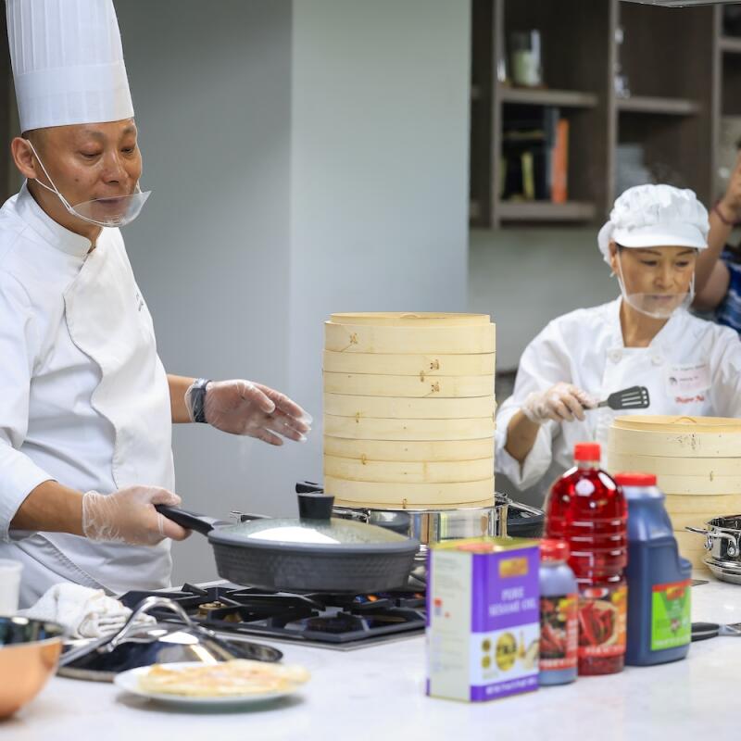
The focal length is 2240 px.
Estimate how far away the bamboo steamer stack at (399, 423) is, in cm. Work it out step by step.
Edges: (409, 312), (409, 509)
Physical span ~ 29.0 cm
Apparent span = 509 - 312 = 197 px
Depth = focal length * physical span / apparent span = 2240 * 29.0 / 197 = 329.7 cm
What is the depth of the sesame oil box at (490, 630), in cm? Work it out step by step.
Edges: (482, 539), (482, 701)
Physical span ~ 19.3 cm
Apparent span = 701 - 539 = 162 px
Depth = focal length * physical span / apparent span = 2240 * 19.3 / 162 = 266.9 cm
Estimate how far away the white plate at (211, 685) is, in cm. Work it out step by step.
Edges: (116, 687), (308, 678)
Physical span ~ 22.4 cm
Apparent span = sqrt((308 - 116)**2 + (687 - 678)**2) = 192 px
Depth = focal length * physical span / apparent span = 2240 * 22.4 / 192 = 261.3 cm
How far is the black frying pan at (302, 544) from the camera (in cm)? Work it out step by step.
Edges: (180, 526), (419, 546)
Physical span ~ 30.9 cm
Apparent span = sqrt((419 - 180)**2 + (546 - 526)**2) = 240 px
Depth = focal length * physical span / apparent span = 2240 * 30.9 / 240 = 288.4 cm
